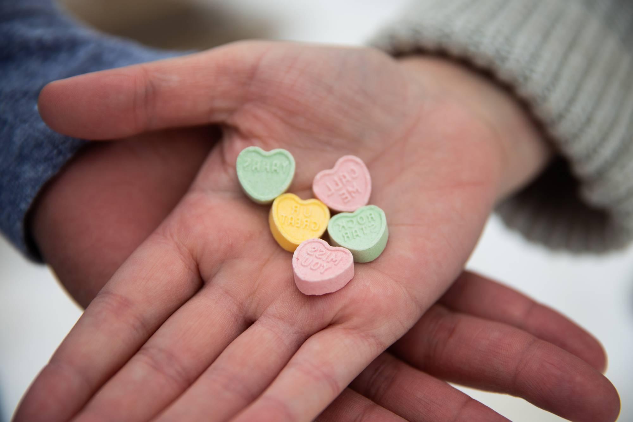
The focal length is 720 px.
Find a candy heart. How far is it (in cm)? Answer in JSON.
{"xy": [321, 267], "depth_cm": 18.3}
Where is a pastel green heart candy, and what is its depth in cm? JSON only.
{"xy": [264, 173], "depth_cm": 20.2}
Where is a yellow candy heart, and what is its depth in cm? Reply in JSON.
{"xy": [297, 220], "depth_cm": 19.9}
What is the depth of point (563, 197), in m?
0.276
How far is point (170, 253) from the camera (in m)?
0.187
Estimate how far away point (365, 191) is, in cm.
20.7
